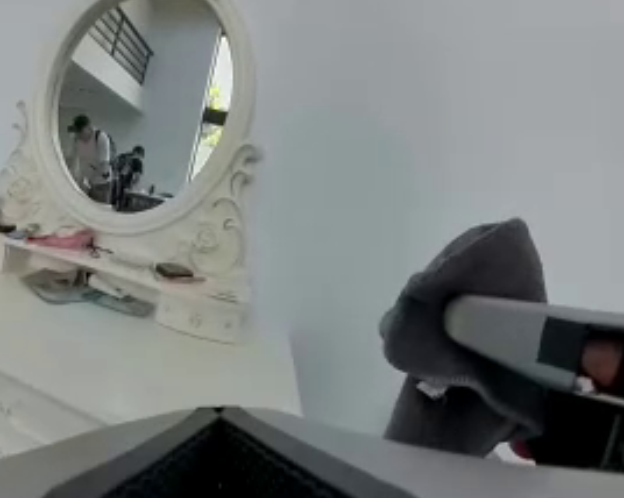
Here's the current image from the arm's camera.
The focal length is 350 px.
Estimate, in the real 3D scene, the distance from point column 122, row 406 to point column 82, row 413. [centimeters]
From point column 122, row 406 to point column 82, row 413 it is 5.3 centimeters.
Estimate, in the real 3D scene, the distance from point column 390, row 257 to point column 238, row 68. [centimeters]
From point column 390, row 257 to point column 238, row 68 it is 55.1 centimeters.
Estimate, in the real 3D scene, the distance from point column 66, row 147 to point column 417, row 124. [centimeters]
From point column 66, row 147 to point column 417, row 124 it is 86.1 centimeters.
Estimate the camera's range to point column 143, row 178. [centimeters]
Point column 143, row 178 lies at roughly 75.5 centimeters from the camera.
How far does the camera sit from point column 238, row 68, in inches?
The range from the camera to point column 238, row 68 is 28.0 inches.
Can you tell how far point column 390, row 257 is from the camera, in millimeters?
The camera is separated from point column 390, row 257 by 844 millimeters.
